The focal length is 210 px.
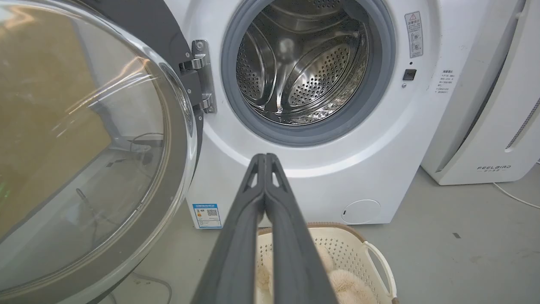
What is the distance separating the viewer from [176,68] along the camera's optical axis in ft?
1.020

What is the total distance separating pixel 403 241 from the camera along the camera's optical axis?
63.0 centimetres

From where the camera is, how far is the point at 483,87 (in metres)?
0.604

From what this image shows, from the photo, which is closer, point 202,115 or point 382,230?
point 202,115

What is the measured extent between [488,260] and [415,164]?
1.274 ft

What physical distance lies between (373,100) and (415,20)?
15.6cm

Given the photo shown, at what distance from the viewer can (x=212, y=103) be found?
16.78 inches

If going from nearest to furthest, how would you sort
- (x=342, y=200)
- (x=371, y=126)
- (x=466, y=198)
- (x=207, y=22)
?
(x=207, y=22) → (x=371, y=126) → (x=342, y=200) → (x=466, y=198)

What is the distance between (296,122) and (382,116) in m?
0.194

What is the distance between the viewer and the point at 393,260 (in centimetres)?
58.3

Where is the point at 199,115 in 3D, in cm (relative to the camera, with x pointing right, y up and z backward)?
(-13.2, 6.8, -38.2)

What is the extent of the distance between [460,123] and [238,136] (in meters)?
0.761

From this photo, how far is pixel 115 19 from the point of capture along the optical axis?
0.216m

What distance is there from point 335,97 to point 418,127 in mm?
193

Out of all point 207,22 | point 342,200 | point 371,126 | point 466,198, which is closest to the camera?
point 207,22

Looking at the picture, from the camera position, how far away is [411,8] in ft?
1.124

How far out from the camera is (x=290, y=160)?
516 mm

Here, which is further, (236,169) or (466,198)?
(466,198)

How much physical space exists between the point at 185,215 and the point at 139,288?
235 mm

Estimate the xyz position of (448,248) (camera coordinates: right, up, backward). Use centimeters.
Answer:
(52.8, -28.8, -60.3)

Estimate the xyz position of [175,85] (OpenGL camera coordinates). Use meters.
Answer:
(-0.103, 0.072, -0.222)

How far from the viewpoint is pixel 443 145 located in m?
0.770
